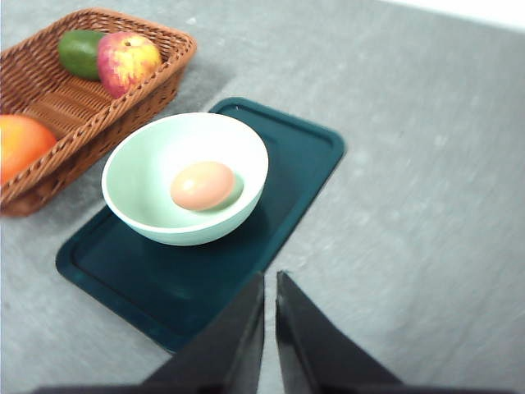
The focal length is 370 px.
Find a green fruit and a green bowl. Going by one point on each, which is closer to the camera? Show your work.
Green fruit: pixel (79, 44), depth ≈ 43.1 cm
Green bowl: pixel (141, 168), depth ≈ 33.6 cm
Compare the depths: 33.6 < 43.1
Closer to the camera: green bowl
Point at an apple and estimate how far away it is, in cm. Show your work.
Position in the image: (128, 57)
Opposite edges: (99, 75), (148, 39)
Size in the image = √((148 − 99)² + (75 − 39)²) = 61 px
True size ≈ 6.8 cm
Depth = focal length × true size / size in the image = 370 × 6.8 / 61 = 41.2 cm
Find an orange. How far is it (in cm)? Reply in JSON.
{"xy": [26, 139], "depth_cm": 33.5}
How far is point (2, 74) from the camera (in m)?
0.41
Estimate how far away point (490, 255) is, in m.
0.32
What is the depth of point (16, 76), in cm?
42.7
